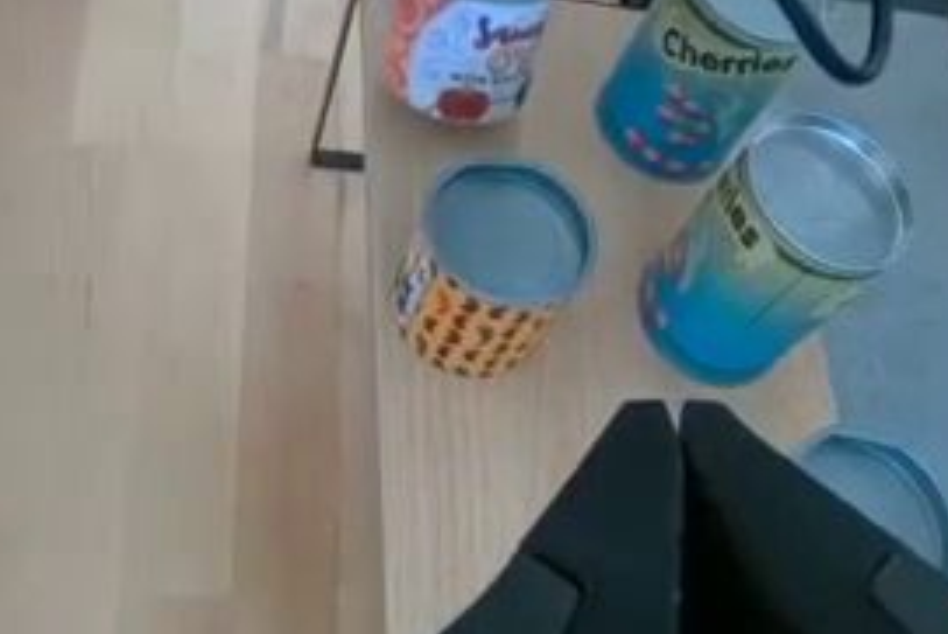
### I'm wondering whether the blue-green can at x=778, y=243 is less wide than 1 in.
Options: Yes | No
No

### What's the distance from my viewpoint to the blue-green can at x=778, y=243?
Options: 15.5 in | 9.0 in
15.5 in

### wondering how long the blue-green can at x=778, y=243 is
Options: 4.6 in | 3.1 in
4.6 in

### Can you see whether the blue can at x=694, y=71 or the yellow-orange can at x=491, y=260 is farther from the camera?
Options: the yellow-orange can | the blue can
the blue can

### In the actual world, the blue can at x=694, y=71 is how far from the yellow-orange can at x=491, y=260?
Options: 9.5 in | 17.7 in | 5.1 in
5.1 in

